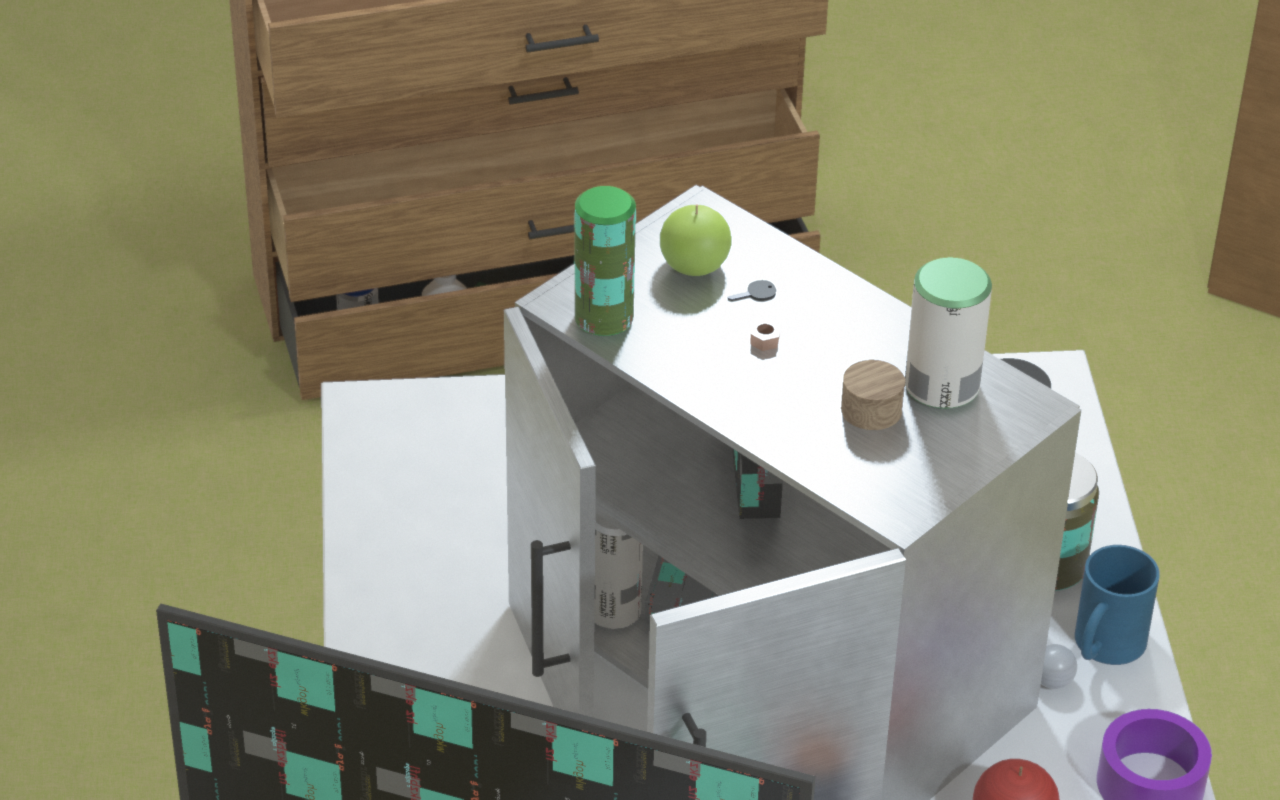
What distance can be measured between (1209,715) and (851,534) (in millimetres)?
1354

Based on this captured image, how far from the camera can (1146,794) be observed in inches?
110.19

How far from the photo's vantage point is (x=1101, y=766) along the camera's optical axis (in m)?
2.84

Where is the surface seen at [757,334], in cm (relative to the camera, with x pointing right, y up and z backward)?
(10.4, 5.8, -272.7)

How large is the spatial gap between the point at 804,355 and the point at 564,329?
0.21 meters

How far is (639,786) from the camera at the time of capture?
2.32 meters

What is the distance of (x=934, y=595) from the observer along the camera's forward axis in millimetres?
2634

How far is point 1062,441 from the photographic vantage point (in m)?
2.68

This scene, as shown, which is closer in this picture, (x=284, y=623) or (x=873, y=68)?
(x=284, y=623)

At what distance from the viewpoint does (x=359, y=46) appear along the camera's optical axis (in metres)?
4.11

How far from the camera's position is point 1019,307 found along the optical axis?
4.64m

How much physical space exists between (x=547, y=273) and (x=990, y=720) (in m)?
1.90

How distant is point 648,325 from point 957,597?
0.37m

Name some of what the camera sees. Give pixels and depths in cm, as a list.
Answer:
- mug (1116, 604): 292.0 cm
- can (604, 260): 268.0 cm

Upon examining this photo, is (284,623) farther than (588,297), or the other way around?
(284,623)

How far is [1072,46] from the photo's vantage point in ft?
16.92

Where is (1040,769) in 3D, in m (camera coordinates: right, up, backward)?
(0.362, -0.334, -2.783)
